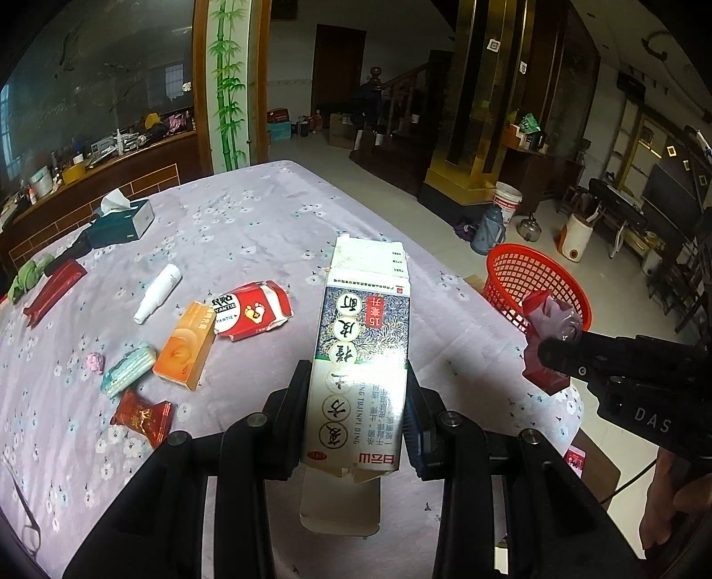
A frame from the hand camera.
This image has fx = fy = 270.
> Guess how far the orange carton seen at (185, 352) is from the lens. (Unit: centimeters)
23.8 cm
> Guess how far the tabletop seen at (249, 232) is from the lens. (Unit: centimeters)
43.8 cm
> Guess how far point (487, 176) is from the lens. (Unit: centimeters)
188.2 cm
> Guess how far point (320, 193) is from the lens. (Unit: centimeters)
55.4 cm
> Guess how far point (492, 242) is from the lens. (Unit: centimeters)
173.2 cm
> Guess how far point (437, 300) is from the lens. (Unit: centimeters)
34.4 cm
